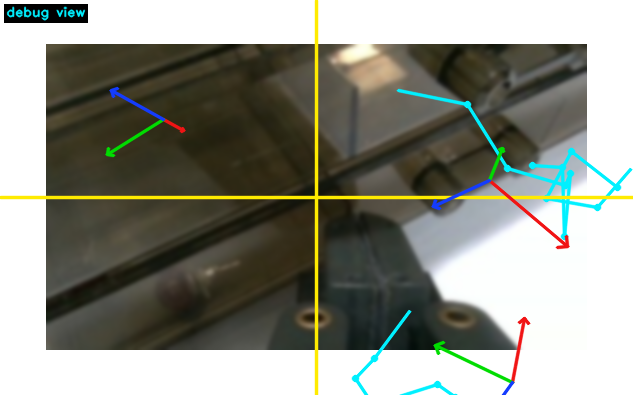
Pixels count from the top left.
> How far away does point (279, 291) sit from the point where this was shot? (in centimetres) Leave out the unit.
11.2
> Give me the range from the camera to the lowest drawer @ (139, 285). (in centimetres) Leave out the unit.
8.2
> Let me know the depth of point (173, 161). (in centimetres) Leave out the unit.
6.5
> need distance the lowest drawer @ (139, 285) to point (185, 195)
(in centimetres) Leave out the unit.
2.4
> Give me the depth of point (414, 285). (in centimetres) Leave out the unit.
6.4
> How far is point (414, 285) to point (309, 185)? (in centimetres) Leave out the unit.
3.3
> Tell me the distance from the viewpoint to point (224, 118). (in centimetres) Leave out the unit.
6.5
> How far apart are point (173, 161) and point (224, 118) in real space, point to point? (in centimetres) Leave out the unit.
1.0
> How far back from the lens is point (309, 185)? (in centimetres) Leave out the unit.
8.8
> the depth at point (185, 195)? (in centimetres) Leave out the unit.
7.2
